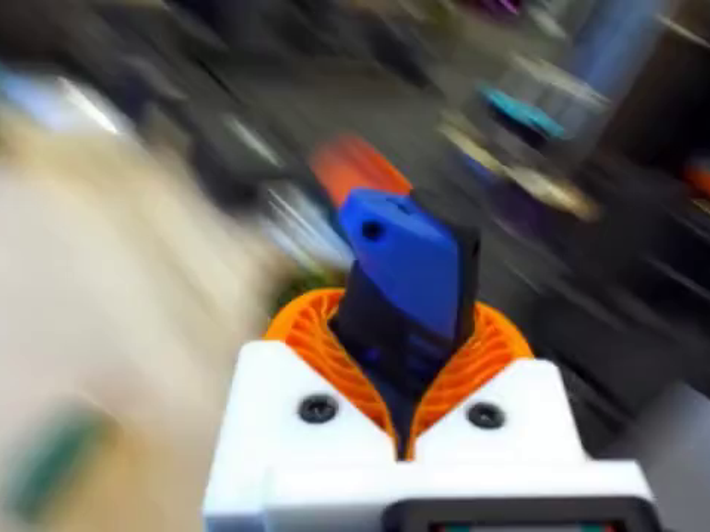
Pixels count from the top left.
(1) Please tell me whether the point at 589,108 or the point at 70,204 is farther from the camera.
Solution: The point at 589,108
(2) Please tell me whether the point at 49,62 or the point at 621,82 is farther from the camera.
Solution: The point at 621,82
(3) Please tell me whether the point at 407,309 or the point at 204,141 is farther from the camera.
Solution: The point at 204,141
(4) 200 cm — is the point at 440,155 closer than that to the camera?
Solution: Nope
